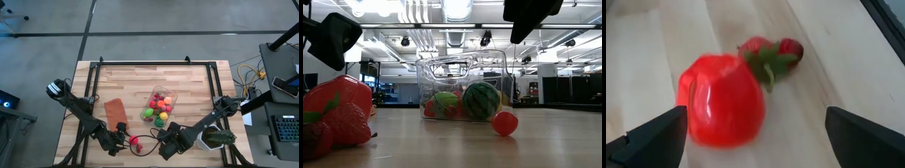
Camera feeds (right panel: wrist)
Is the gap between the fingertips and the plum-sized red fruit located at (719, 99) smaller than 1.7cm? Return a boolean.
False
